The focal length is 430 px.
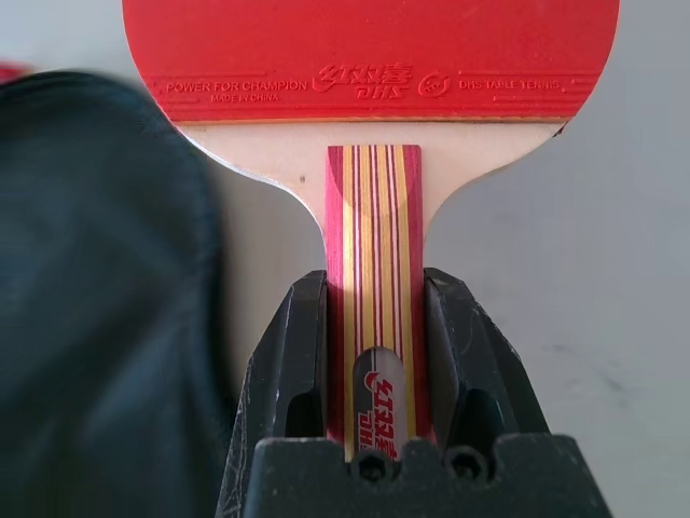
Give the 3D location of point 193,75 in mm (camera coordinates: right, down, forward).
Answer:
(-38, -48, 110)

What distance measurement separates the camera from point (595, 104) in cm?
19.7

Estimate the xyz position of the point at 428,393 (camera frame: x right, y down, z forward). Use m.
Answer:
(0.021, 0.032, 0.102)

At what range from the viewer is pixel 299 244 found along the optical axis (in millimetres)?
199

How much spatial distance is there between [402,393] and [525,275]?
10.7 cm

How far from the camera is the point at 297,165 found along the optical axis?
0.11 metres

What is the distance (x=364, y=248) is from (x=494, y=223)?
10.7 centimetres

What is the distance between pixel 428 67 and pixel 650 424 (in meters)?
0.16

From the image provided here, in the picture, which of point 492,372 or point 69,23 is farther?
point 69,23

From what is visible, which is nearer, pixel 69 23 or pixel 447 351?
pixel 447 351

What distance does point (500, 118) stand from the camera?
0.352 ft

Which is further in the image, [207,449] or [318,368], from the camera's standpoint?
[207,449]

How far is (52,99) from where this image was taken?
231 millimetres

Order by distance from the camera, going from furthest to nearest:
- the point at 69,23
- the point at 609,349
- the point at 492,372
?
the point at 69,23 → the point at 609,349 → the point at 492,372

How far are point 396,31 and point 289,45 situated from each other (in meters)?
0.03

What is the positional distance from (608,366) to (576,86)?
0.382ft

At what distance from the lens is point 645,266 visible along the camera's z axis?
0.577ft

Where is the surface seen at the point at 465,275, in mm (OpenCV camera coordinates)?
(55, 7, 185)

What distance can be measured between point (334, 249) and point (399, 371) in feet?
0.11

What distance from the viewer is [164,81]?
111mm

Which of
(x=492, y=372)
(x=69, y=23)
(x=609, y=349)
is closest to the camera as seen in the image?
(x=492, y=372)

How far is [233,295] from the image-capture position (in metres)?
0.19

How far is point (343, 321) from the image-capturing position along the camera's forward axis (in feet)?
0.34
